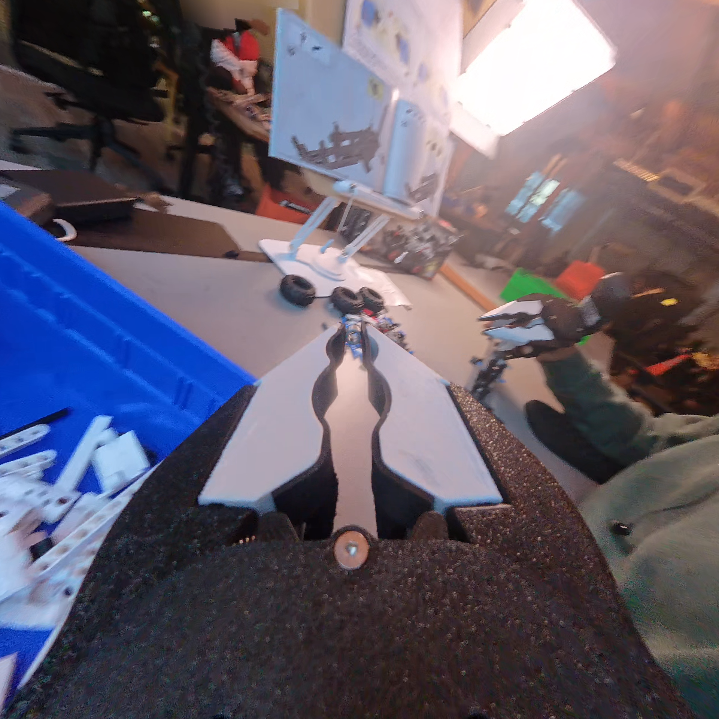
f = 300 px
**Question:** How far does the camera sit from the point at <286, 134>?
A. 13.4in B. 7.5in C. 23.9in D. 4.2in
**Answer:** A. 13.4in

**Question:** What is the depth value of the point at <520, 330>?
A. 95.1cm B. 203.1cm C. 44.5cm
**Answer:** C. 44.5cm

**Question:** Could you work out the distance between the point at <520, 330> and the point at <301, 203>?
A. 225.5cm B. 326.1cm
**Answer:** A. 225.5cm

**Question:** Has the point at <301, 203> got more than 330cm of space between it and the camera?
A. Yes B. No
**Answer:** B. No

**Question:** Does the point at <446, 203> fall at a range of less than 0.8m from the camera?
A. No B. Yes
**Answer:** A. No

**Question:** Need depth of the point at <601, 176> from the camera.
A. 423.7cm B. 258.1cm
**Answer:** A. 423.7cm

